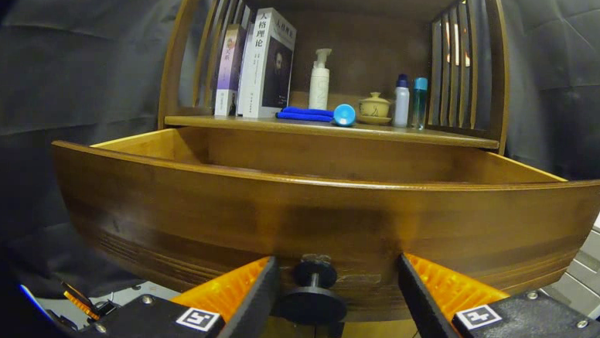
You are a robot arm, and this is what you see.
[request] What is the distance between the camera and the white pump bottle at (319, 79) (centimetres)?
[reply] 55.8
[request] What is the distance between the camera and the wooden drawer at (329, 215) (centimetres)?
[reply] 14.7
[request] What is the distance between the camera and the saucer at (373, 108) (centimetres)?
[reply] 53.5
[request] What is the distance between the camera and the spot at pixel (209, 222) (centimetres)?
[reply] 16.0
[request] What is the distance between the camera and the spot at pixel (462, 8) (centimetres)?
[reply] 36.0
